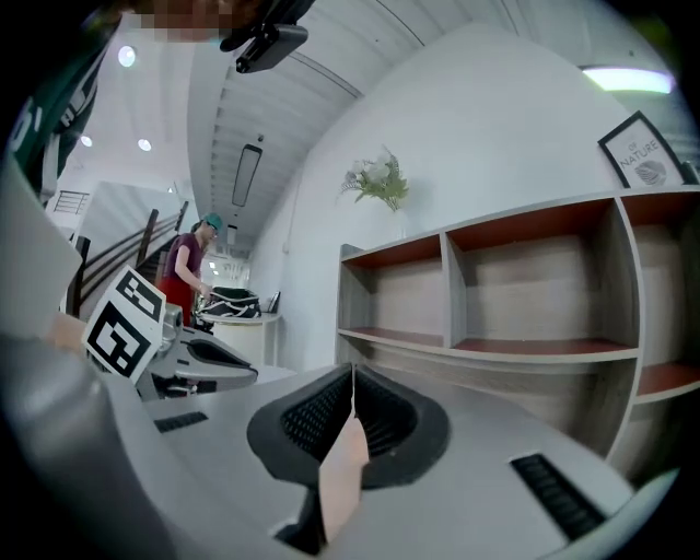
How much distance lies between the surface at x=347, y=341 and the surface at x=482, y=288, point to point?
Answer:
approx. 41.1 cm
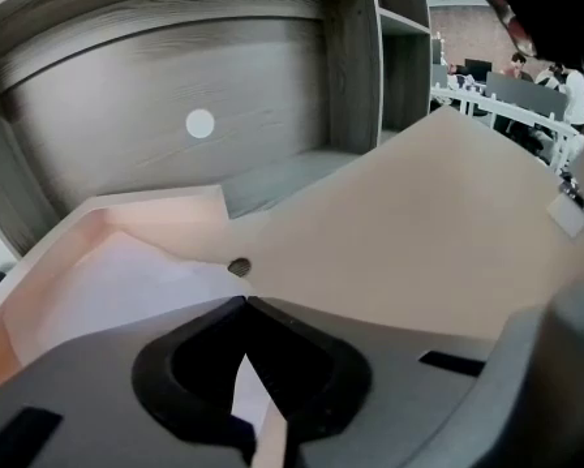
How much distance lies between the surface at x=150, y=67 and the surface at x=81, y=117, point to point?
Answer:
approx. 13.5 cm
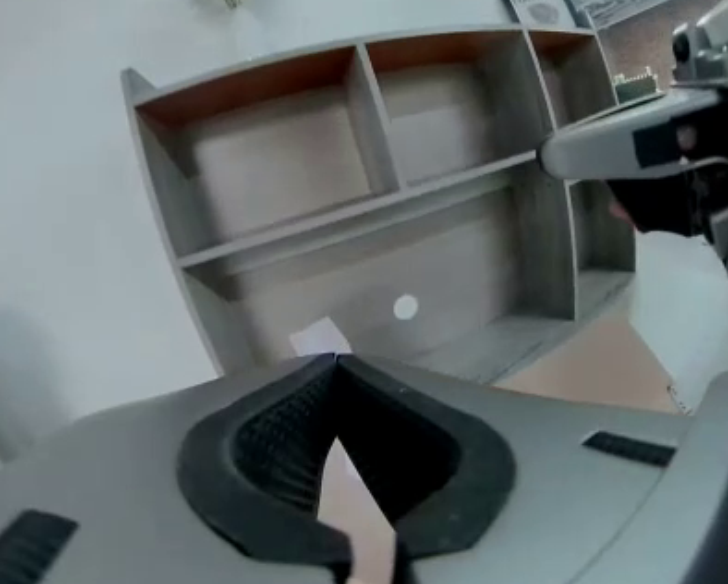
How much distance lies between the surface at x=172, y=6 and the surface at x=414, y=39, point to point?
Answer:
approx. 45.8 cm
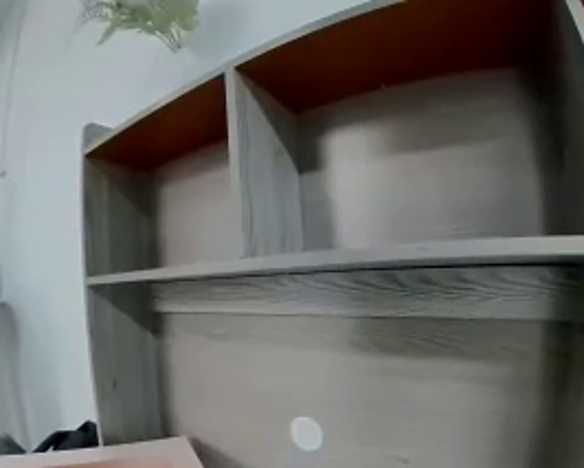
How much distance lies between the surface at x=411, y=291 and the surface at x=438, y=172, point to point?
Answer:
approx. 13.1 cm
